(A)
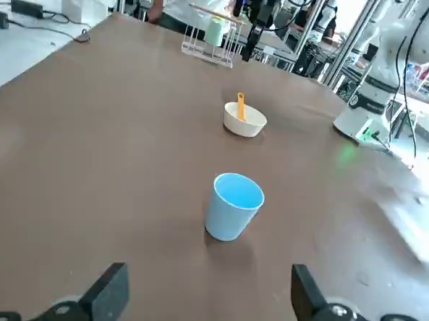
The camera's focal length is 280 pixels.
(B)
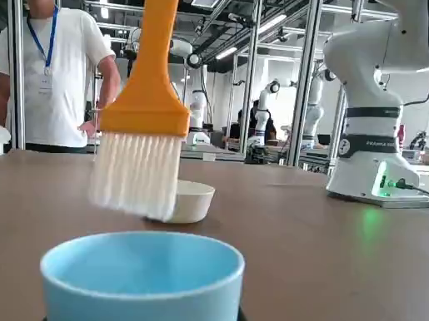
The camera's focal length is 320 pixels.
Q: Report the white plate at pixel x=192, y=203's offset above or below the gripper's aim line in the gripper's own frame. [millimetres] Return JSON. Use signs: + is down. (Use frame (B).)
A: {"down_mm": -10}
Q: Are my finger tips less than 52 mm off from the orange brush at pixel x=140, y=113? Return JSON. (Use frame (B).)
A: {"answer": false}
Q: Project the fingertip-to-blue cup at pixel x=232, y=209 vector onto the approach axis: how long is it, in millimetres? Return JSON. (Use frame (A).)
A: {"answer_mm": 216}
